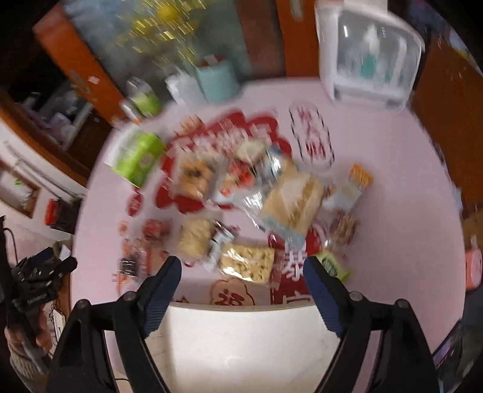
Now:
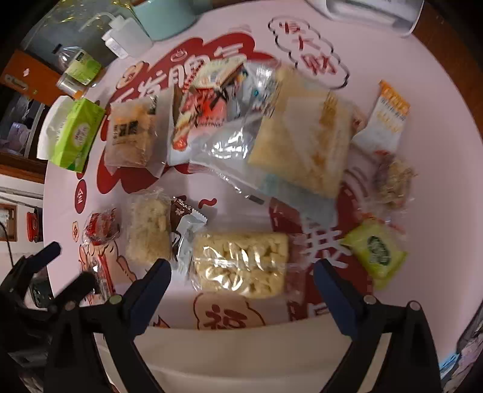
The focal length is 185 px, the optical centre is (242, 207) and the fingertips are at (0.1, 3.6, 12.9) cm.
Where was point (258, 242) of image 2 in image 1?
[259, 250]
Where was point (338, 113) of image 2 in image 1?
[314, 189]
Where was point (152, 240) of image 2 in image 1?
[199, 242]
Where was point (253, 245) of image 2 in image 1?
[256, 252]
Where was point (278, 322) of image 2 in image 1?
[262, 304]
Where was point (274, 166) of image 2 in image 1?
[272, 215]
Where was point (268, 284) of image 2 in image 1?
[261, 274]
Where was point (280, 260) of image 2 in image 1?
[269, 262]
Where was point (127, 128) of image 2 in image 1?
[194, 173]
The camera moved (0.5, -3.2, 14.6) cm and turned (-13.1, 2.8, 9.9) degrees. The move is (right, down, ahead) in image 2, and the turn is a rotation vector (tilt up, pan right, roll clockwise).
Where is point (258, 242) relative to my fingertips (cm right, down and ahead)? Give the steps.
In image 1: (259, 250)
Lens distortion: small
Corrected for the turn = (259, 250) rotated by (13.1, -2.8, -9.9) degrees = (253, 204)
Disparity in y = 204 - 242 = -38 px
Pixels from centre = 204 - 207 = -3 px
Depth = (focal length * move down - pixels from centre * move ahead) / disparity = (185 * (-3.2) - (-3) * 14.6) / (-38) = (-592 - (-43.8)) / (-38) = -548.2 / (-38) = 14.4 cm
Right of the camera = (x - centre x) * depth / focal length = (258 - 242) * 14.4 / 185 = 1.2 cm
Down from the camera = (y - centre y) * depth / focal length = (242 - 207) * 14.4 / 185 = 2.7 cm
Offset = (right, down, depth) - fingertips = (1.2, 2.7, 14.4) - (0.1, 3.6, 12.9) = (1.1, -0.9, 1.5) cm
Between the fingers? no
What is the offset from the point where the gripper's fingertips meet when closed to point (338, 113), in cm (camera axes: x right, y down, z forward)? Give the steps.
In image 1: (314, 189)
Lens distortion: too large to triangulate
Depth by eye: about 14.1 cm
Right of the camera: about 9.1 cm
Down from the camera: about -9.0 cm
Offset = (right, down, depth) - fingertips = (9.1, -9.0, 14.1) - (0.1, 3.6, 12.9) = (9.0, -12.6, 1.2) cm
Between the fingers? no
